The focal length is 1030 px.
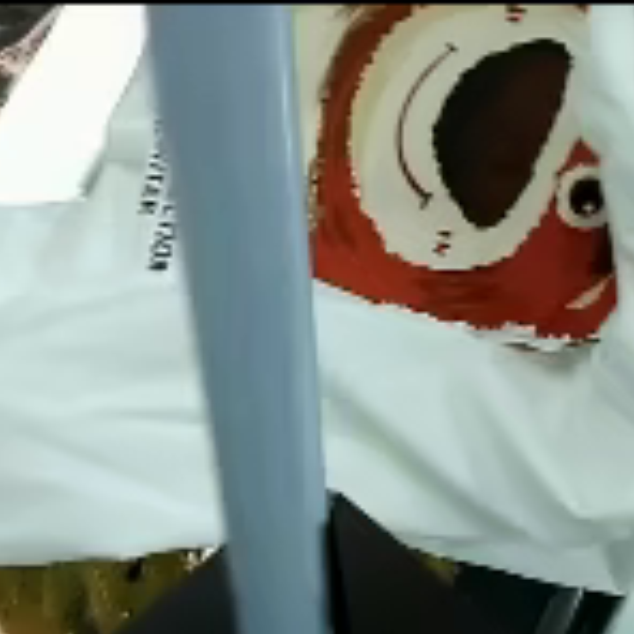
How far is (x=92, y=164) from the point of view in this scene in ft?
1.886

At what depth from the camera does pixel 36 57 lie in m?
0.589

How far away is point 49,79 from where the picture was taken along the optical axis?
586 millimetres

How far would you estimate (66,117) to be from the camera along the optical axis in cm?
58.2

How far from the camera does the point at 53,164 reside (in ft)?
1.892

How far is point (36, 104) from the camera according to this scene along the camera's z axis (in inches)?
22.93

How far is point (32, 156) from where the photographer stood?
0.577 metres

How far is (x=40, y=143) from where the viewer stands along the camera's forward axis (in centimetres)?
57.8
